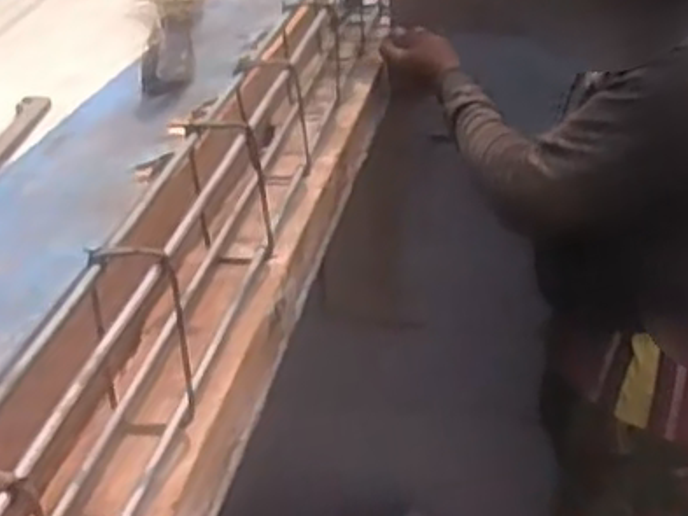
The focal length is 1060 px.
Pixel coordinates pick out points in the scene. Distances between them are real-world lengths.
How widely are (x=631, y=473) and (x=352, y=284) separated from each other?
624mm

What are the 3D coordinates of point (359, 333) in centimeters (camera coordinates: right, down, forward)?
(2.9, 13.8, 193.7)

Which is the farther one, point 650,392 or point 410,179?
point 410,179

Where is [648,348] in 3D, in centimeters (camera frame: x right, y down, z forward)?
(40.3, 12.1, 141.3)

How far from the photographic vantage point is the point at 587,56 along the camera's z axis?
133.7cm

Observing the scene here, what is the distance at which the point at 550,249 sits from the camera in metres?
1.402

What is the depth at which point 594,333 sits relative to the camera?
4.760 ft

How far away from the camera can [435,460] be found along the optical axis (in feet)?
6.496

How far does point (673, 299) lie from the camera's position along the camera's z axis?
1372mm

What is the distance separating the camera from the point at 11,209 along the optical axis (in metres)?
0.945

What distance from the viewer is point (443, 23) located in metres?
1.482

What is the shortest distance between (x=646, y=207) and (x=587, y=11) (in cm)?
25.4

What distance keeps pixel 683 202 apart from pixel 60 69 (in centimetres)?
75.1

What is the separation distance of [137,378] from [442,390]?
3.819ft

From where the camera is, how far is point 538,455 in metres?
1.924

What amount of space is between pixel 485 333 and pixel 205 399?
1124 millimetres

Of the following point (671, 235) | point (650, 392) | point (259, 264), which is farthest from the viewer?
point (650, 392)

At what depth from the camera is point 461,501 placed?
198.1 centimetres

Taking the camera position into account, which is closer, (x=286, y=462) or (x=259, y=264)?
(x=259, y=264)

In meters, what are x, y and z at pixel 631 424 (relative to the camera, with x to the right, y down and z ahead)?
(0.387, 0.224, 1.436)

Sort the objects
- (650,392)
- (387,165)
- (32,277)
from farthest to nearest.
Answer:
(387,165), (650,392), (32,277)

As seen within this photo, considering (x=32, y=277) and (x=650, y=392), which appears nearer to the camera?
(x=32, y=277)

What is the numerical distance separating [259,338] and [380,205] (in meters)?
0.924
